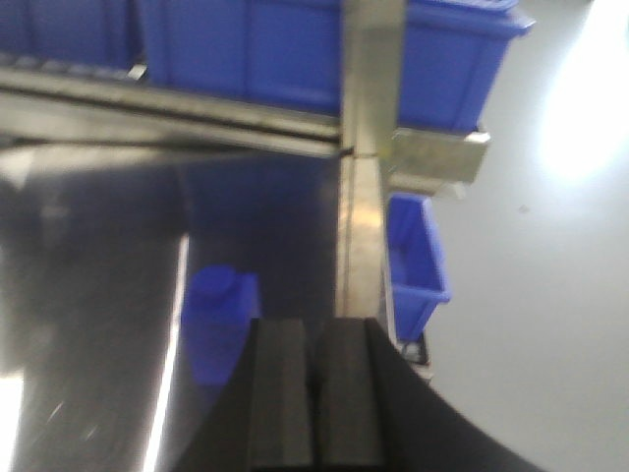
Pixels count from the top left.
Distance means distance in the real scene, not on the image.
Give an estimate of the distance between point (314, 274) and point (52, 40). A rough figure will do.
Answer: approx 20 inches
Give an estimate of the distance between point (439, 446) and point (452, 346). A rough figure will do.
Answer: approx 47 inches
Give an estimate of the distance between point (491, 310) and point (451, 184). A rough figure will do.
Answer: approx 27 inches
